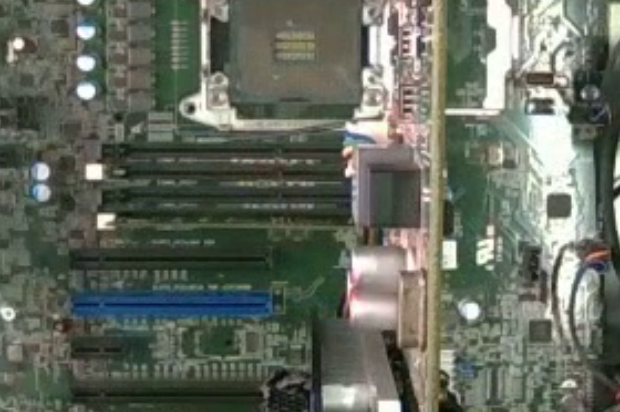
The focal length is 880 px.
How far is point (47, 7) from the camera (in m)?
0.388
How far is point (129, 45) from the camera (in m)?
0.388
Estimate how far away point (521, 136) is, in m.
0.396
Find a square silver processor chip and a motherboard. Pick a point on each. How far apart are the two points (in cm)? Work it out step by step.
Square silver processor chip: at (295, 40), depth ≈ 39.0 cm
Motherboard: at (178, 96), depth ≈ 39.1 cm
Gap in the image plane ≈ 5.8 cm
Depth gap = 39.1 - 39.0 = 0.1 cm
Straight-line distance = sqrt(gap in the image plane^2 + depth gap^2) = sqrt(5.8^2 + 0.1^2) = 5.8 cm
